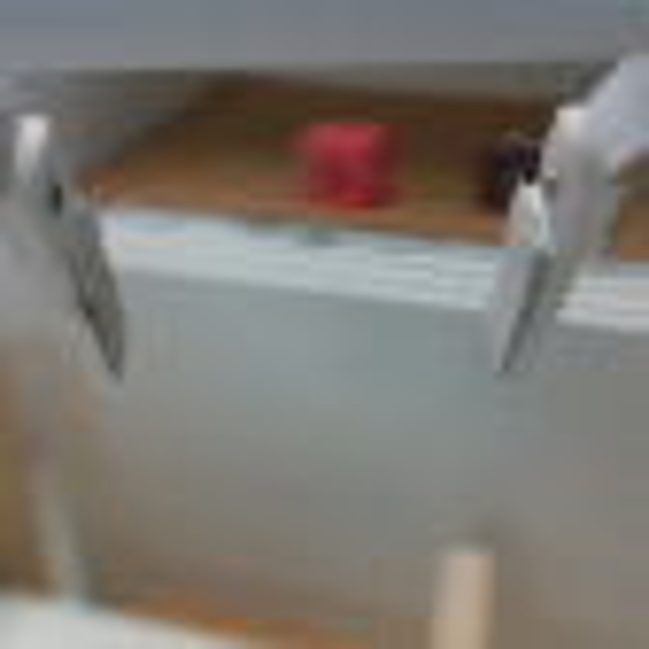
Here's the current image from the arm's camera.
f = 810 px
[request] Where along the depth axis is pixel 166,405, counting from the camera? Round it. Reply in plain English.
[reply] From where the picture was taken, pixel 166,405 is about 0.31 m away.
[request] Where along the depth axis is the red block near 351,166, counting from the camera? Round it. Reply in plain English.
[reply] From where the picture was taken, the red block near 351,166 is about 0.41 m away.
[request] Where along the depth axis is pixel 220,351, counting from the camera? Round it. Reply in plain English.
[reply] From where the picture was taken, pixel 220,351 is about 0.30 m away.
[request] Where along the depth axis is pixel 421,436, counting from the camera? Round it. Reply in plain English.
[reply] From where the picture was taken, pixel 421,436 is about 0.29 m away.
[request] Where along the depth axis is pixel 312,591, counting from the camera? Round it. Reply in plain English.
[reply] From where the picture was taken, pixel 312,591 is about 0.34 m away.
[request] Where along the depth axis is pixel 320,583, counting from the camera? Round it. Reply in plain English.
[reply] From where the picture was taken, pixel 320,583 is about 0.34 m away.
